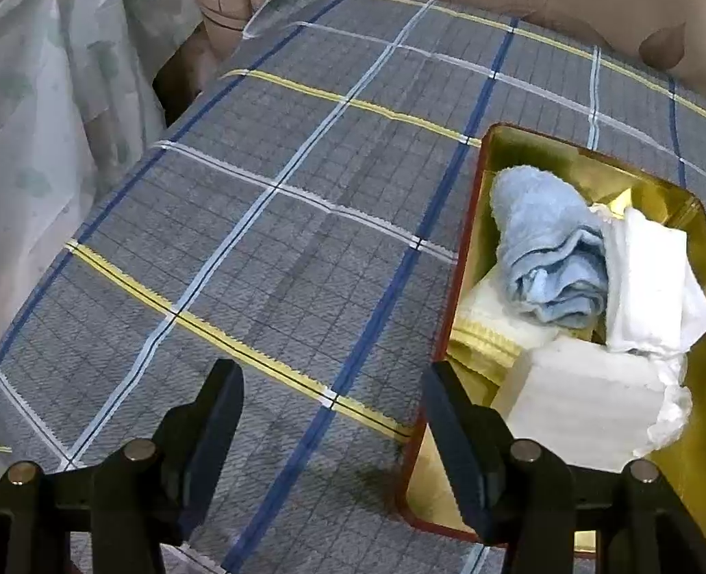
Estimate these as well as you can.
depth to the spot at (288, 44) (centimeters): 36.9
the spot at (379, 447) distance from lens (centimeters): 19.9
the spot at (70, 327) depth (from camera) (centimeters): 22.2
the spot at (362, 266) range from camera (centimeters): 24.8
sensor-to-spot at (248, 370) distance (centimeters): 21.6
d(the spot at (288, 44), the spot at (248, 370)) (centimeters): 32.7
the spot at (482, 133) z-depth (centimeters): 30.8
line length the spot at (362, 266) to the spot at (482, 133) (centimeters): 15.9
